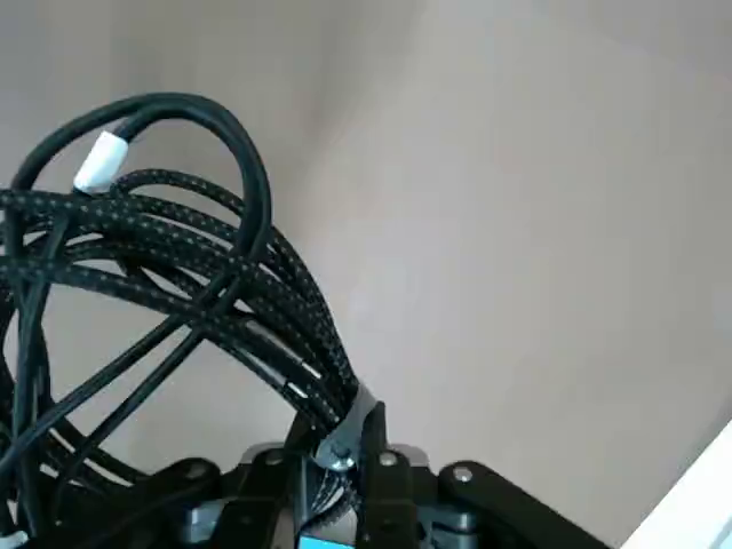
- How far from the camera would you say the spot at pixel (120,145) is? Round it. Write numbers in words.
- five inches
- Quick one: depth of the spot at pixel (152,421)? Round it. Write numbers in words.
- eighteen inches
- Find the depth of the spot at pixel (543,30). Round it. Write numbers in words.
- twelve inches
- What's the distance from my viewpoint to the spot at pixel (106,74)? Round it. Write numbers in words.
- thirteen inches
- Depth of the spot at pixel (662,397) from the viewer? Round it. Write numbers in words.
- eighteen inches
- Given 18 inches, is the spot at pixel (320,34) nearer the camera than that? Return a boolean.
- true
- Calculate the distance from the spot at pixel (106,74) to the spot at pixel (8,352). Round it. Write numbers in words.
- eight inches
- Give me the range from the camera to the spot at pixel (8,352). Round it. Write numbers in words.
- nine inches
